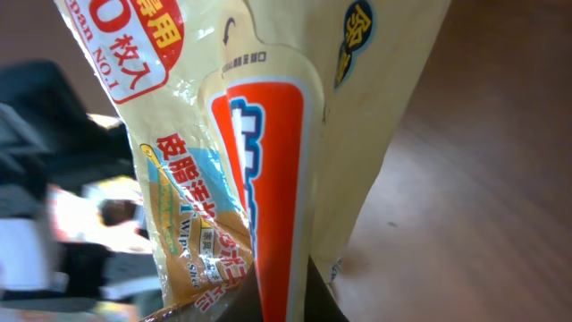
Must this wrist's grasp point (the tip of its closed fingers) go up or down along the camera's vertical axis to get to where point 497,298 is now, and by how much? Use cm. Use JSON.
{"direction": "down", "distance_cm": 8.4}

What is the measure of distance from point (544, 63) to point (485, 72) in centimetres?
4.6

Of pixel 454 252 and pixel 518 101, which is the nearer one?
pixel 518 101

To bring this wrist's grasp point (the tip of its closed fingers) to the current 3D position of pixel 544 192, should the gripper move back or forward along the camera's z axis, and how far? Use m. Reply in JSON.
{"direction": "forward", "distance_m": 0.126}

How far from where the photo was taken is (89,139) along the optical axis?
27.3 centimetres

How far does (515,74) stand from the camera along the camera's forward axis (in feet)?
0.803

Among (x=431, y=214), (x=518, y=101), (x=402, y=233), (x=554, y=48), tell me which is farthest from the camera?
(x=402, y=233)

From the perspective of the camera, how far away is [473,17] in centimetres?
28.4

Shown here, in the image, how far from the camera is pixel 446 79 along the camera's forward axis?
0.308 meters

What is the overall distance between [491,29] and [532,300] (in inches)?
9.19

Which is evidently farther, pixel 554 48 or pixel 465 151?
pixel 465 151

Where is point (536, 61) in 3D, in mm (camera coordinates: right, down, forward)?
(203, -79, 230)

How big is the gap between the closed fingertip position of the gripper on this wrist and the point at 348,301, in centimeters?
42.2

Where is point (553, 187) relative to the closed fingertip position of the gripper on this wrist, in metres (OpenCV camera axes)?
(0.203, -0.014, 0.120)

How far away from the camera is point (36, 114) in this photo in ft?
0.753

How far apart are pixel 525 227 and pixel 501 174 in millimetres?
46

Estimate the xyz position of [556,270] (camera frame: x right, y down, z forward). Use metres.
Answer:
(0.200, 0.081, 0.211)

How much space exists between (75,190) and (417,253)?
1.221 feet

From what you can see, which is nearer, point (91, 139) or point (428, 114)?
point (91, 139)

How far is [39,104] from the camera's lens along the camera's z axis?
22.9 cm

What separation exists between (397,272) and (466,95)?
0.222 metres

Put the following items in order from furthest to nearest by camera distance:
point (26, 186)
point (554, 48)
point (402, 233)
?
1. point (402, 233)
2. point (26, 186)
3. point (554, 48)

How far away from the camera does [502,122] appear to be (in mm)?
252

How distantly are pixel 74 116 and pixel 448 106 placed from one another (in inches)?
14.27

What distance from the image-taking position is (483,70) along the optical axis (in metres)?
0.270

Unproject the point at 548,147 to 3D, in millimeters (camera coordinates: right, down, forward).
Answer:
(203, -10, 220)

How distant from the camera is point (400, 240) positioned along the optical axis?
1.177ft
